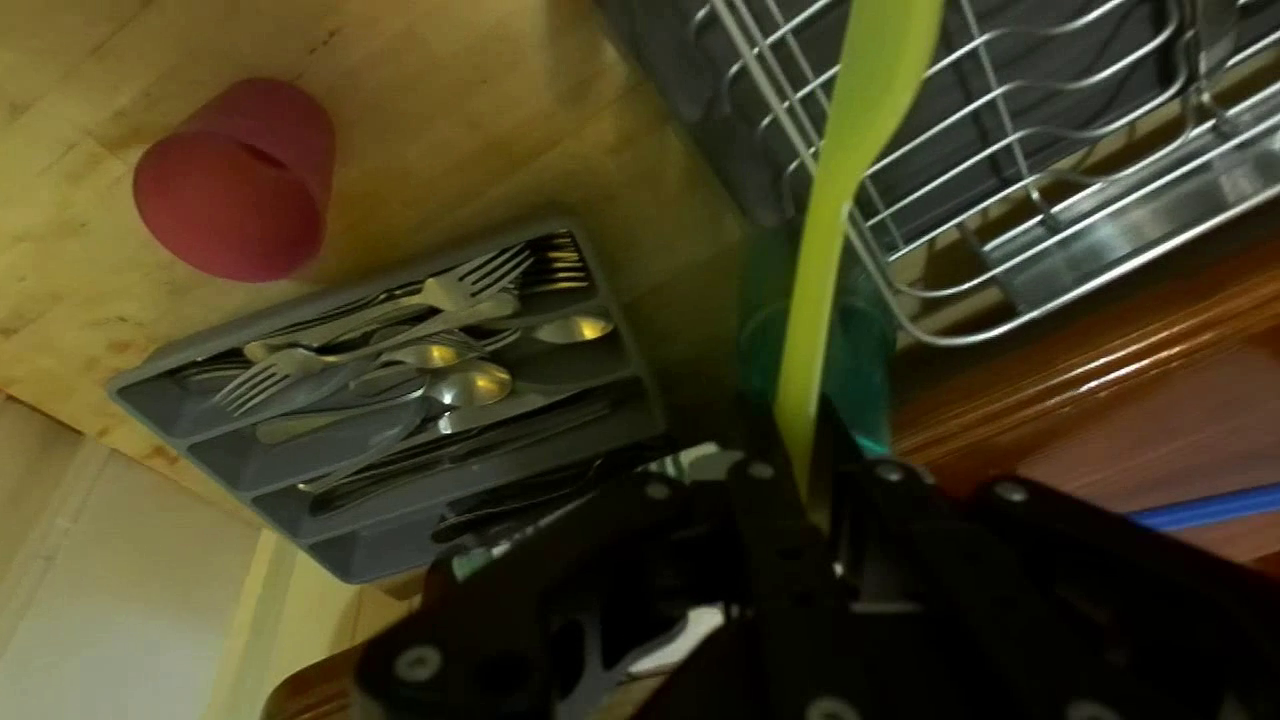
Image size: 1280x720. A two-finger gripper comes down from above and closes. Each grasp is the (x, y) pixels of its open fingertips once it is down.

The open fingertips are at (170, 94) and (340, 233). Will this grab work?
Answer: Yes

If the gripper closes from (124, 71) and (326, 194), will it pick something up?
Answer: No

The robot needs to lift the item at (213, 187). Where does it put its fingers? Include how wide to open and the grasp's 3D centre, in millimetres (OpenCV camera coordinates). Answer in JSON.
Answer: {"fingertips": [[142, 128], [339, 233]], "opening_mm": 90, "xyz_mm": [-188, -84, 346]}

